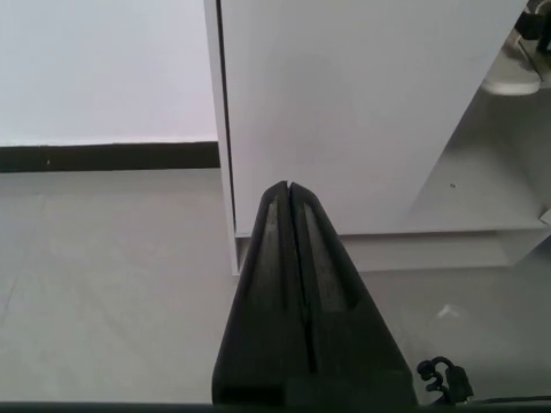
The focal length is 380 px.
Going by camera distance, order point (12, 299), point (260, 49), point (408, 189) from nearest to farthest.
point (260, 49) < point (408, 189) < point (12, 299)

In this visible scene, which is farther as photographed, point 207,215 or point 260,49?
point 207,215

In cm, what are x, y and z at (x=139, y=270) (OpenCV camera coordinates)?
(-23.6, 11.0, 62.7)

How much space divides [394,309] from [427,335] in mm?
63

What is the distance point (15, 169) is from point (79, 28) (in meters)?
0.346

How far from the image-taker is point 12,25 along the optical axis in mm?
520

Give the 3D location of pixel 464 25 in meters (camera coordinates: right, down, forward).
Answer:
(0.153, -0.148, 0.310)

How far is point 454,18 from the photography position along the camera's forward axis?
0.997ft

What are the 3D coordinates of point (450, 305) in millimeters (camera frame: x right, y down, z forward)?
(292, 167, 635)

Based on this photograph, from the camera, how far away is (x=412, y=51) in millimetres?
323

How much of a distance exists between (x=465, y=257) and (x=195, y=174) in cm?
53.0

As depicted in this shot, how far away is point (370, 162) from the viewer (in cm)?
42.9

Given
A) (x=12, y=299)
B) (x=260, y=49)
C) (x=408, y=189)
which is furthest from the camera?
(x=12, y=299)

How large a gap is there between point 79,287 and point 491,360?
67.3 cm

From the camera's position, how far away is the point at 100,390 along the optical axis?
0.514m

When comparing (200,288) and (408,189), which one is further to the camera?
(200,288)

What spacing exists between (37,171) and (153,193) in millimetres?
243

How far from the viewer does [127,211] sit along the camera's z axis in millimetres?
690

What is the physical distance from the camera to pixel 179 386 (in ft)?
1.731

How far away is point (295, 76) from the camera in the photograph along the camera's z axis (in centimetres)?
32.9

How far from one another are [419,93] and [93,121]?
554 mm

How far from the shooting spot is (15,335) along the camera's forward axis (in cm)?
55.0
